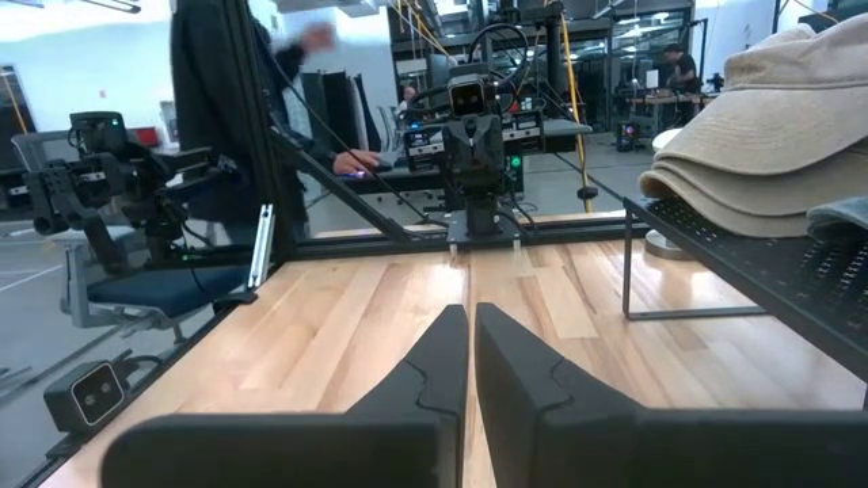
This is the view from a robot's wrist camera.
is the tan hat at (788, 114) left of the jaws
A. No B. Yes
A
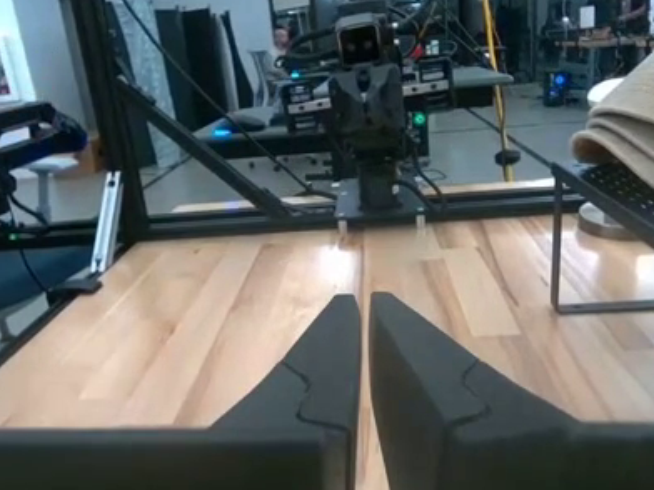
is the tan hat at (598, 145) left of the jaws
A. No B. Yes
A
